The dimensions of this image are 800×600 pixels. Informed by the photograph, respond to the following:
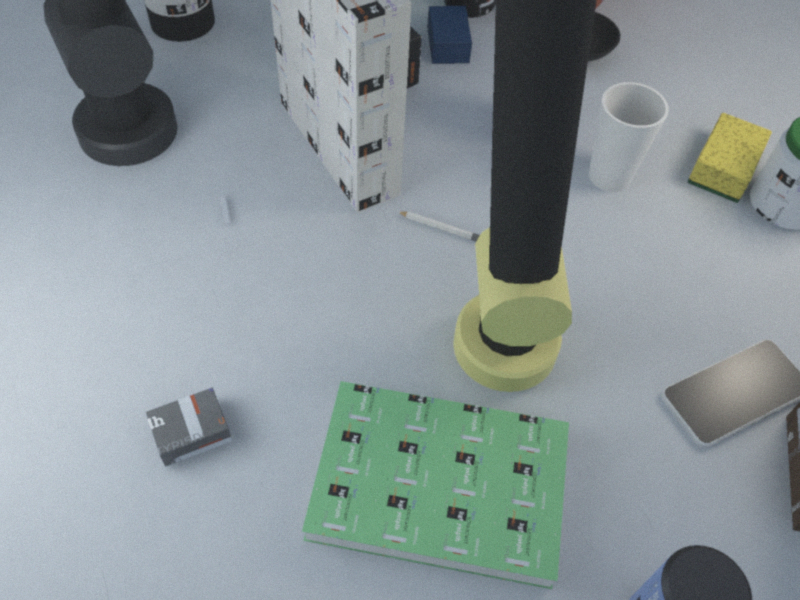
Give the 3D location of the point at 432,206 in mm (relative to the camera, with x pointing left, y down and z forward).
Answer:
(-38, -109, 963)

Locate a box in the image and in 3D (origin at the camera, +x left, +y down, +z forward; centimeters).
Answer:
(188,426), at (19.5, 11.7, 76.3)

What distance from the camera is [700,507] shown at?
2.507ft

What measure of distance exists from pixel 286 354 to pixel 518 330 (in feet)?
0.80

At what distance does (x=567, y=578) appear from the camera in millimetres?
722

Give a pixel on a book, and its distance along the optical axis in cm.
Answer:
(441, 485), 74.1 cm

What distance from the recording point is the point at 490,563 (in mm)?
702

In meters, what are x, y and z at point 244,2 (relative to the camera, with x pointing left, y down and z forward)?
(0.220, -0.421, 1.169)

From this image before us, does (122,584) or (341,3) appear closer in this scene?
(122,584)

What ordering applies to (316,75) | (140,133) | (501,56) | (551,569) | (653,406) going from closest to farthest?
(501,56), (551,569), (653,406), (316,75), (140,133)

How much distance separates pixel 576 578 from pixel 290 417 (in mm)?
301

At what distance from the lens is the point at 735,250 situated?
94.2 centimetres

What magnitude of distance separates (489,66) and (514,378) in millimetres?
498

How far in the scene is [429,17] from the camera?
1118 mm

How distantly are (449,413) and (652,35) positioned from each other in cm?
68.3

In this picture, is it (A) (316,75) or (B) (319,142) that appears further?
(B) (319,142)

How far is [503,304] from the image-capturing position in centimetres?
71.2

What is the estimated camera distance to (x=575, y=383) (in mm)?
835

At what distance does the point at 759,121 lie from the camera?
1067 mm
